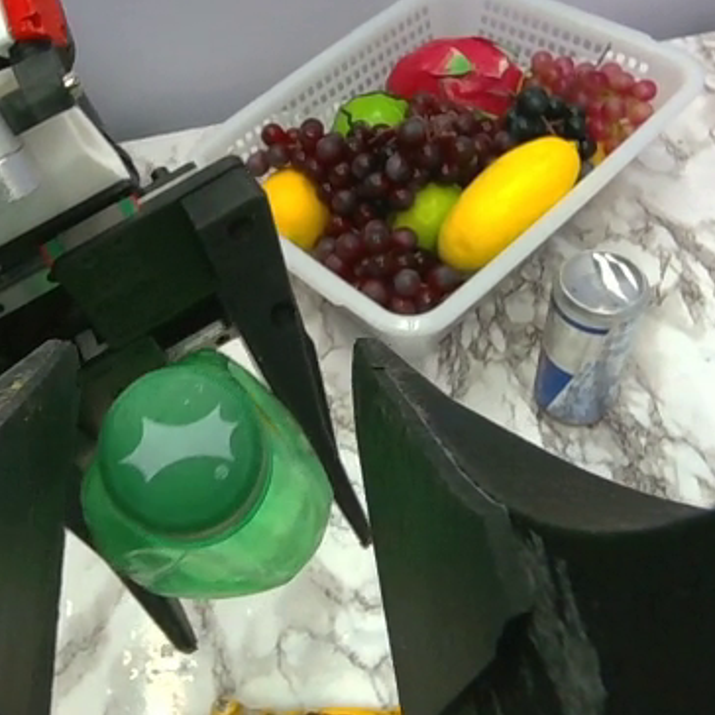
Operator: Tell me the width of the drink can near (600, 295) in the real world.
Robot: I'd estimate 50 mm.
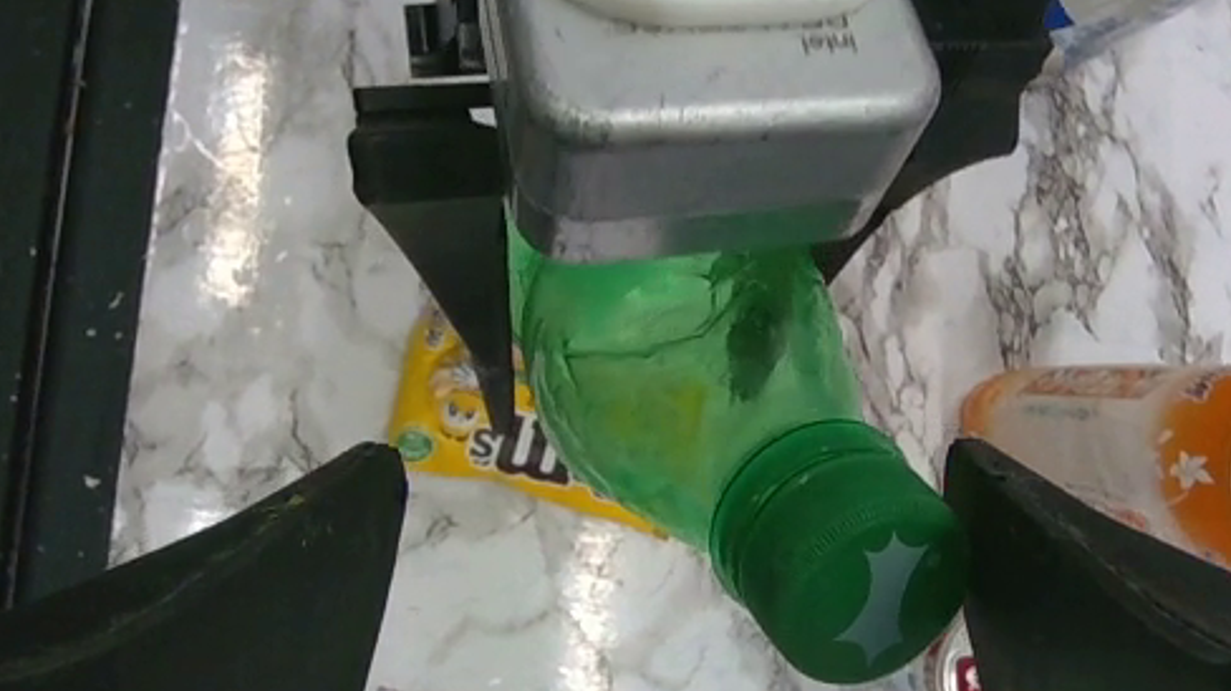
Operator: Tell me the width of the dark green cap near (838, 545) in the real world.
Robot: I'd estimate 34 mm.
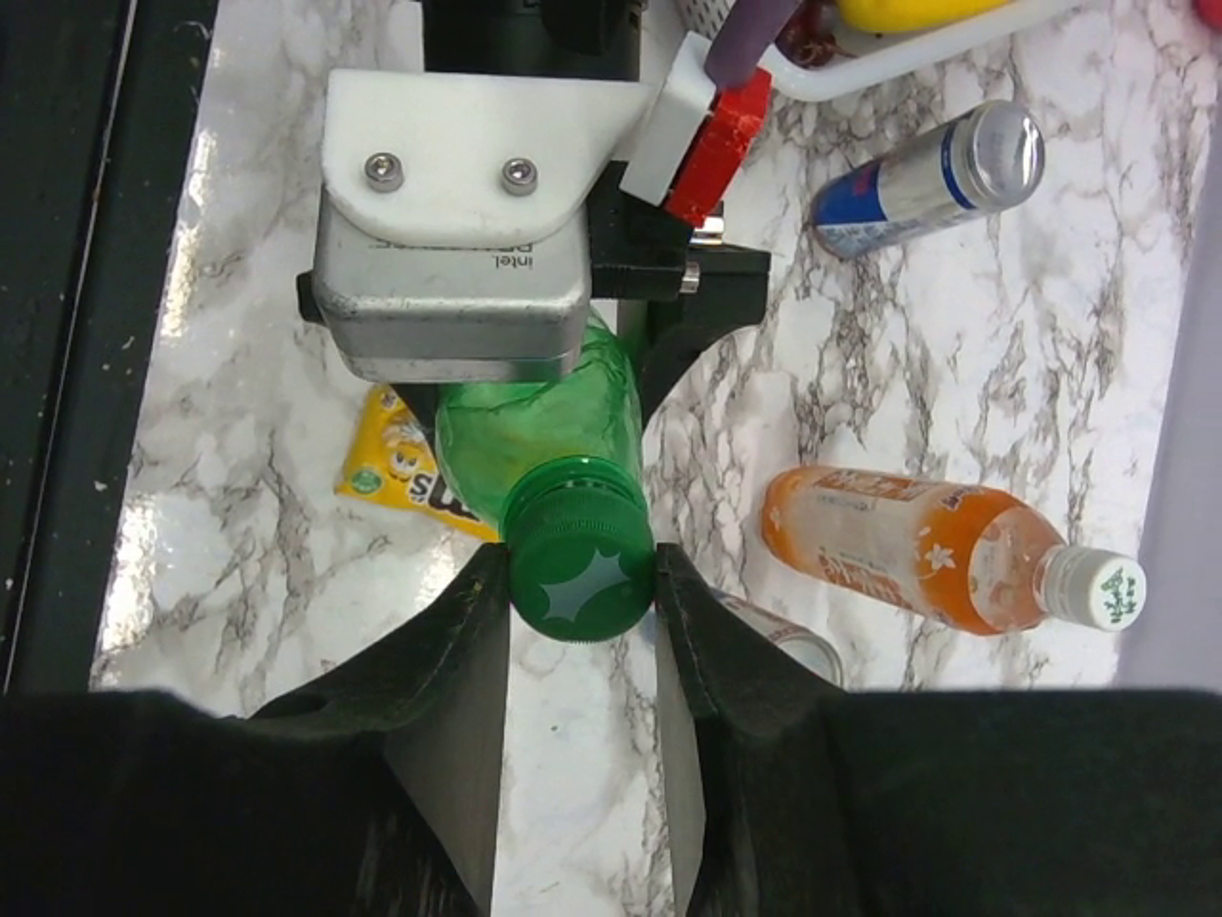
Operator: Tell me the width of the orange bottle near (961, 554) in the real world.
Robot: I'd estimate 62 mm.
